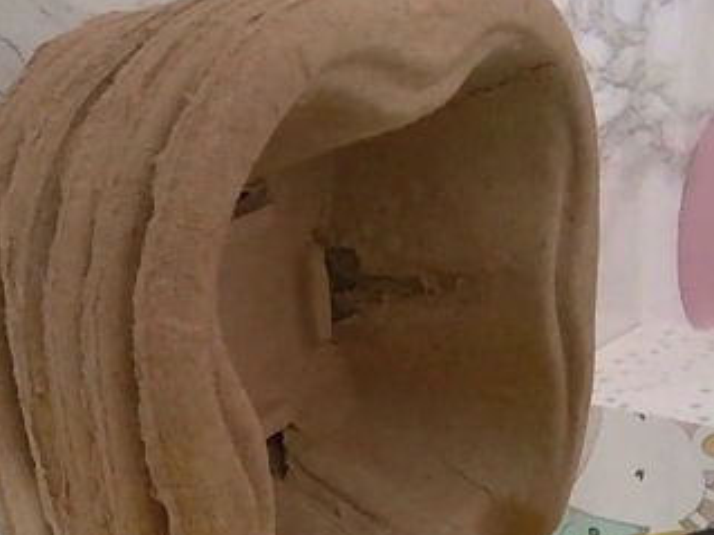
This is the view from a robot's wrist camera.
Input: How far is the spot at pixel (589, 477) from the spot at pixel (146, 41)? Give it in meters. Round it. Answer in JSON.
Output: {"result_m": 0.23}
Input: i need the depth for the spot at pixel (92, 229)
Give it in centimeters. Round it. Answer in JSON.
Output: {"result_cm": 9}
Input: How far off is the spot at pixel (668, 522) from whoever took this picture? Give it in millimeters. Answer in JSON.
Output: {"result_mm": 276}
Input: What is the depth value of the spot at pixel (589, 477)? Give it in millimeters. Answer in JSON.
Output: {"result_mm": 291}
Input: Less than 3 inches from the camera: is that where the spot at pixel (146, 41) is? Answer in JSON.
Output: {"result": false}
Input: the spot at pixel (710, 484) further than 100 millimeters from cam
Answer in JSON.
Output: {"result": true}
